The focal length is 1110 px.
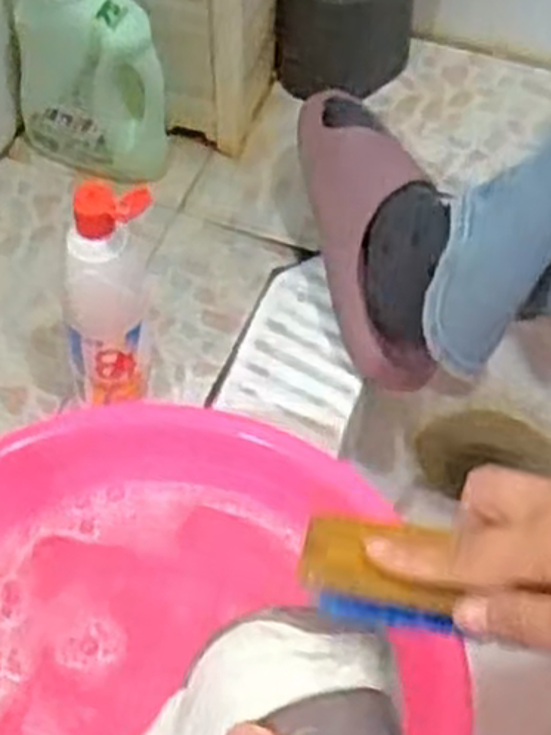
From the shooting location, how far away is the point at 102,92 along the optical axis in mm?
928

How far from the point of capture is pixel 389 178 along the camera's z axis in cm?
89.1

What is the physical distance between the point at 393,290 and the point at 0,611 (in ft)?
1.296

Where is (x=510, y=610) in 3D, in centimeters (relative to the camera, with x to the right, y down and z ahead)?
(8.7, 9.0, 42.3)

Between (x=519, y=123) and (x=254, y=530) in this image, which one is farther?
(x=519, y=123)

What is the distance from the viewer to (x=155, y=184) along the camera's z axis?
1004 mm

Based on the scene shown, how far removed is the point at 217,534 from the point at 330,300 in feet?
0.933

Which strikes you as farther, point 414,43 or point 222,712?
point 414,43

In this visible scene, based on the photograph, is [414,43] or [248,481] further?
[414,43]

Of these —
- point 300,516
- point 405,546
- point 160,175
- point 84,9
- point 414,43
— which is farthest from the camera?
point 414,43

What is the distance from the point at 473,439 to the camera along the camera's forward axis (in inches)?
42.76

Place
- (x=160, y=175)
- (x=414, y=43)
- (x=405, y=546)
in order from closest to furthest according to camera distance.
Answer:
1. (x=405, y=546)
2. (x=160, y=175)
3. (x=414, y=43)

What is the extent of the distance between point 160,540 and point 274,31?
0.543 metres

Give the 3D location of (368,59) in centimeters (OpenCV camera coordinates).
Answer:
(9.4, -31.1, 111.9)

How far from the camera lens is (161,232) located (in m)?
0.982

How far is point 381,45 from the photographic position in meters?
1.111

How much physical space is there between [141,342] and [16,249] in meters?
0.235

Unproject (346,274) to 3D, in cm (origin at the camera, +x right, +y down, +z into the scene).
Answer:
(5.7, -7.5, 89.6)

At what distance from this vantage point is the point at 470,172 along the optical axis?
1043mm

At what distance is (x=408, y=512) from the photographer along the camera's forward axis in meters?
0.958

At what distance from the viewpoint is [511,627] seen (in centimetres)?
42.2

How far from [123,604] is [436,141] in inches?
22.43

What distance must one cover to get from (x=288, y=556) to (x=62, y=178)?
458mm
